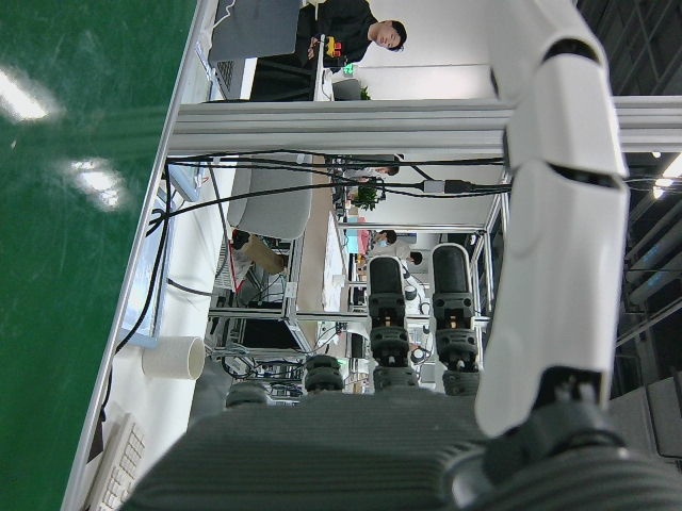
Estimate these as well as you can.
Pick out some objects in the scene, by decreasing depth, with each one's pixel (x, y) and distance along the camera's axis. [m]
gray laptop: [253, 28]; 1.211 m
white paper roll: [173, 357]; 0.929 m
computer monitor: [188, 180]; 0.893 m
white keyboard: [116, 473]; 0.797 m

